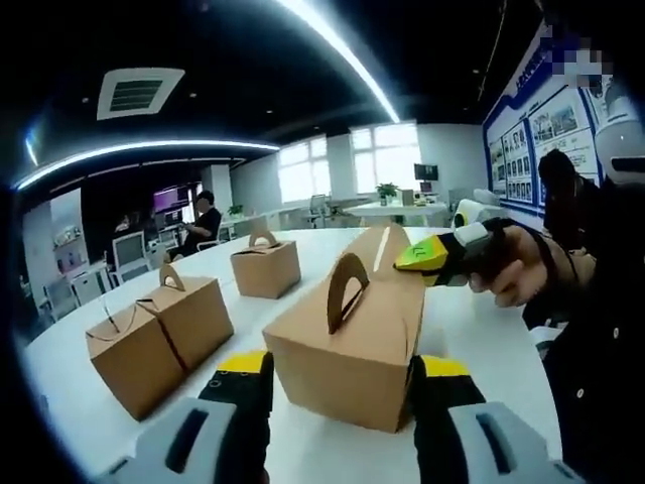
The distance between the lens and the seated person near (205, 224) is 211 centimeters.
Depth-wise, the point at (480, 119) exceeds the point at (403, 420) by 290 centimeters.
The depth of the point at (380, 175) is 451 centimeters.
Measured in 3D, the distance from the point at (480, 119) to the seated person near (205, 224) is 526 centimeters.
The depth of the point at (317, 348) is 11 centimeters.
Relative to the camera, the point at (497, 152) sits at a depth of 260 centimeters.
The point at (203, 359) and the point at (497, 152) sit about 426 centimeters from each other.
The camera sees the point at (167, 200) at a depth of 221 centimeters.
